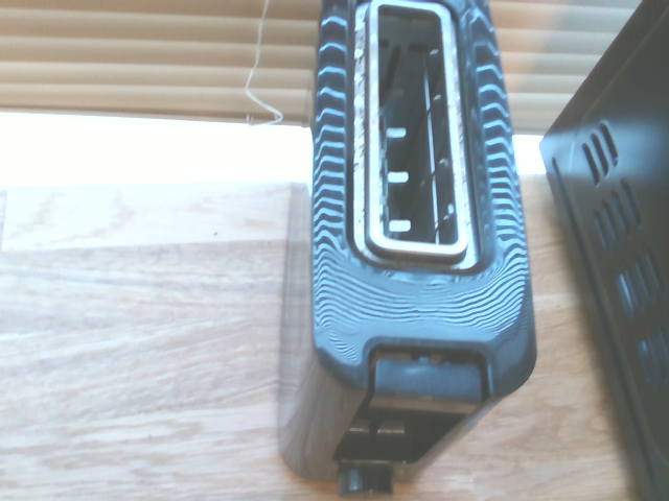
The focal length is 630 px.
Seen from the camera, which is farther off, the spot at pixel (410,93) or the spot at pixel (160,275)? Looks like the spot at pixel (160,275).
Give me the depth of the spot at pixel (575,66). 17.4 inches.
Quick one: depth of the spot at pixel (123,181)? Roughly 15.5 inches.
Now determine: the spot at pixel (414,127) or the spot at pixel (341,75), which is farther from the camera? The spot at pixel (414,127) is more distant.
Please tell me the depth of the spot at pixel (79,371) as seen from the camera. Depth: 13.2 inches.
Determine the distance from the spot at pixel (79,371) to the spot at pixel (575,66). That's roughly 14.7 inches.
